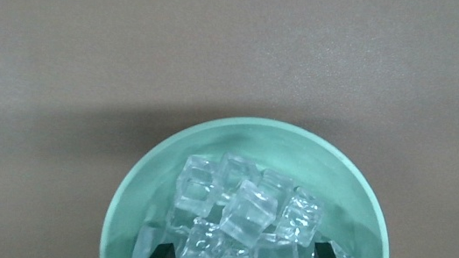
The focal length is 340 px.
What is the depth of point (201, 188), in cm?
17.5
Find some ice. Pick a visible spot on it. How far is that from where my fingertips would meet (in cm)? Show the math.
Where the fingertips would meet: at (244, 257), depth ≈ 16.4 cm
Ice: at (250, 211), depth ≈ 17.3 cm
Forward = object depth - fingertip depth = 17.3 - 16.4 = 0.9 cm
Right of the fingertips ≈ 0.2 cm
Down from the fingertips ≈ -2.0 cm
Total distance = sqrt(forward^2 + right^2 + down^2) = sqrt(0.9^2 + 0.2^2 + (-2.0)^2) = 2.2 cm
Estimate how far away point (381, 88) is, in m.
0.198
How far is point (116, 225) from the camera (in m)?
0.163
